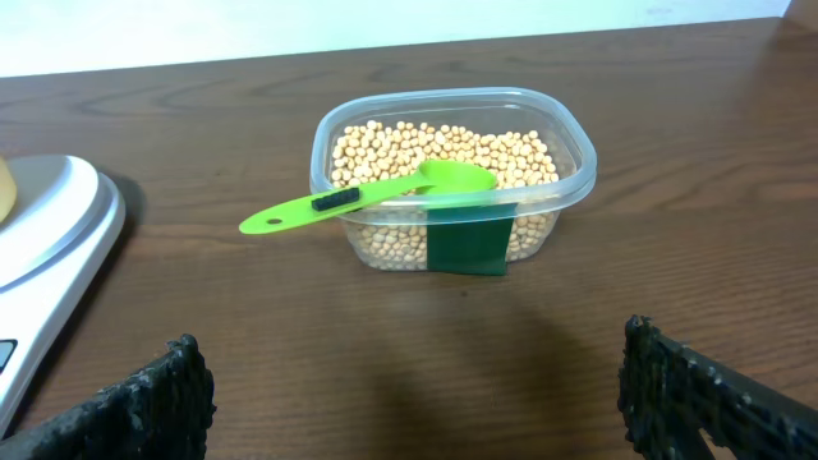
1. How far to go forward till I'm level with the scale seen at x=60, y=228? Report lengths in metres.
0.162
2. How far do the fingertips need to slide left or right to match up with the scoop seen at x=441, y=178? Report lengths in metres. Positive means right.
0.020
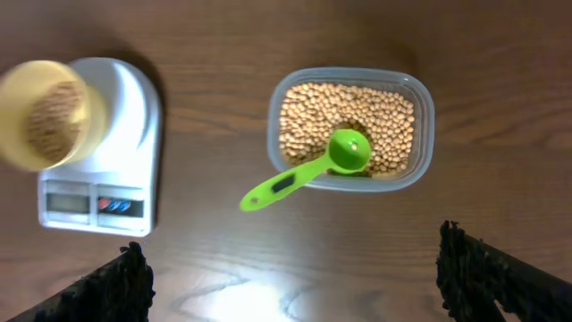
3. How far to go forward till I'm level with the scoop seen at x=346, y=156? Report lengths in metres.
0.200
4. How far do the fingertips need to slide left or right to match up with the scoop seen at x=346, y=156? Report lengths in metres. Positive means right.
0.063
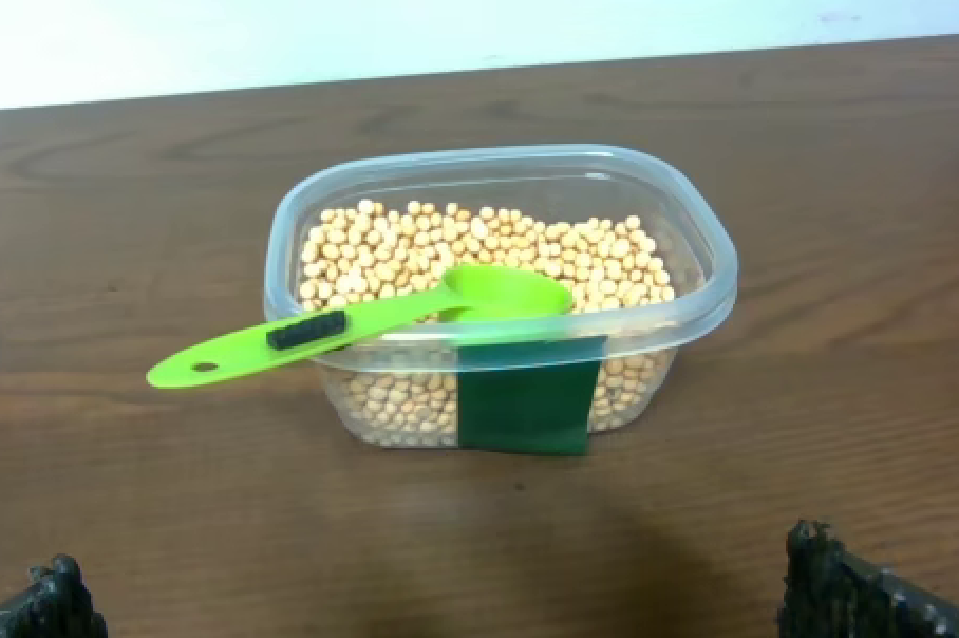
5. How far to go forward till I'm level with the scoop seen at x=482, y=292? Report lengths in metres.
0.156
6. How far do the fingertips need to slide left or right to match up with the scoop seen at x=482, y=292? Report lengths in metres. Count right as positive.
0.020
